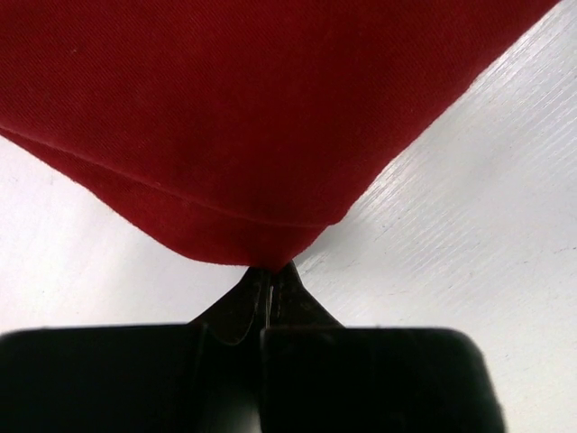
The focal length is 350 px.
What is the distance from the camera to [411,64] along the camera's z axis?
0.280 ft

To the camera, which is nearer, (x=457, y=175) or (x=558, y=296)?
(x=457, y=175)

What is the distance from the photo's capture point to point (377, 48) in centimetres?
8.4

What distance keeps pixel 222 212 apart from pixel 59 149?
5.0 cm

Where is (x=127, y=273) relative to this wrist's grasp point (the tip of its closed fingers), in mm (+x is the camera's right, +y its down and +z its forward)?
(-67, 7, 6)

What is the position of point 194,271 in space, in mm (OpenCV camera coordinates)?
(-42, 21, 153)

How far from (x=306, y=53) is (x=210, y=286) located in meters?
0.107

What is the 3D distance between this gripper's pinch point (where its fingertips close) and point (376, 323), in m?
0.056

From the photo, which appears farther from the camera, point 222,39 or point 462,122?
point 462,122

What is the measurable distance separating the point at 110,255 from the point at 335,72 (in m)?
0.121

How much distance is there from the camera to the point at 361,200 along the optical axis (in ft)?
0.433

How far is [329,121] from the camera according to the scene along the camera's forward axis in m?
0.095

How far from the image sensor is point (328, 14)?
0.271ft

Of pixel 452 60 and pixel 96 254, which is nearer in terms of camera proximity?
pixel 452 60

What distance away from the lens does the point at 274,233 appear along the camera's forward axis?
0.116 m

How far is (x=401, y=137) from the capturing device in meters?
0.097

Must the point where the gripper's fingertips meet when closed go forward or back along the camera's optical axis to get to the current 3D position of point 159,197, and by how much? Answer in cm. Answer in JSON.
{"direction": "back", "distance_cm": 3.9}

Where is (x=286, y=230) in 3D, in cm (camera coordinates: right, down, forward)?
(-0.2, 0.3, 11.5)

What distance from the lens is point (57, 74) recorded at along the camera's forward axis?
9.0cm

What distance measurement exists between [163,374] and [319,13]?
0.083 m

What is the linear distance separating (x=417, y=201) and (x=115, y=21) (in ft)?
0.358

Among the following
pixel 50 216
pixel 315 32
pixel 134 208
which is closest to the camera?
pixel 315 32

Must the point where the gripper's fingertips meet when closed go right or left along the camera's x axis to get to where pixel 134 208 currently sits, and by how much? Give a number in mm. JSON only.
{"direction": "left", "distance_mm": 45}

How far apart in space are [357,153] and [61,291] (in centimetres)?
15.1

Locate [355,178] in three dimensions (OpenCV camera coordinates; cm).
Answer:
(1.9, -1.3, 10.4)

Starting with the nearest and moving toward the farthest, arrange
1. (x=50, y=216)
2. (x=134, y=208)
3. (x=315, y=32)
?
(x=315, y=32) → (x=134, y=208) → (x=50, y=216)

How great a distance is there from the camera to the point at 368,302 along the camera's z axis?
157 mm
